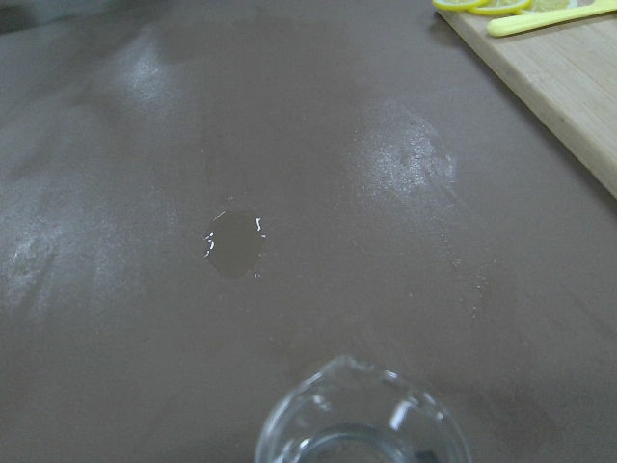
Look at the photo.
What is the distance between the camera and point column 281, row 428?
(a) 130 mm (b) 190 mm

(b)

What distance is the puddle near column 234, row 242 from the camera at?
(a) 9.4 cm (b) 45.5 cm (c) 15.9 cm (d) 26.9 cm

(d)

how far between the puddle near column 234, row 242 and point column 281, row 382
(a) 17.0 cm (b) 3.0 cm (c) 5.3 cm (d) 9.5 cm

(d)

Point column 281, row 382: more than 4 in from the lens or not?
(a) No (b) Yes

(b)

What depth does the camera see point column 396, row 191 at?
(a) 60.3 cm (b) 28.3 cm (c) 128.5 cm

(b)

